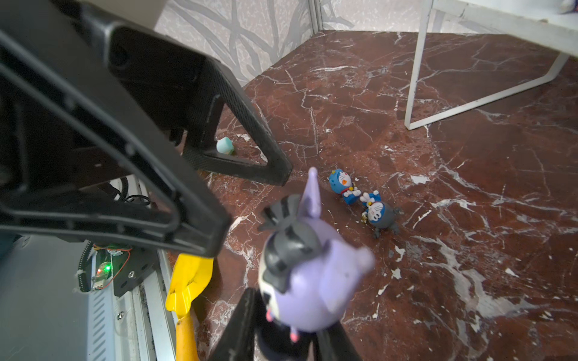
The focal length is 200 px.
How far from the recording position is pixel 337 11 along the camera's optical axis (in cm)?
65.6

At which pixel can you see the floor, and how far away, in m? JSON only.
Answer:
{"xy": [469, 156], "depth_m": 0.266}

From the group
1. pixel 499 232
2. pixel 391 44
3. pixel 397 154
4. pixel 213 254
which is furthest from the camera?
pixel 391 44

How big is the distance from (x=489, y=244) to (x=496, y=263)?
0.059 feet

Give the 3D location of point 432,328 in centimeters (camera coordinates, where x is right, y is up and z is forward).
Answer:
(13.6, -12.4, 18.3)

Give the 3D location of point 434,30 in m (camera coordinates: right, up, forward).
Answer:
(0.377, 0.350, 0.501)

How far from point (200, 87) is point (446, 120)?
1.174ft

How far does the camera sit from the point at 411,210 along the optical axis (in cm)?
24.9

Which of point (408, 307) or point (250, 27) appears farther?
point (250, 27)

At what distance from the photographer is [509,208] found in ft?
0.72

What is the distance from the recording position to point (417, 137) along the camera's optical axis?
0.31 metres

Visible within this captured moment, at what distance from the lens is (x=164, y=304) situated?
0.927 ft

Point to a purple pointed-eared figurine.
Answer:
(306, 274)

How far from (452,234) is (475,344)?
9.3cm

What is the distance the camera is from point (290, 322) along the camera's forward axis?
6.3 cm

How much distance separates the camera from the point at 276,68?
63.4 cm

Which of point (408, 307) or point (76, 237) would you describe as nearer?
point (76, 237)

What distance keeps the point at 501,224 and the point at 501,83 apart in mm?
246

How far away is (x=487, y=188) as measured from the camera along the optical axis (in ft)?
0.78
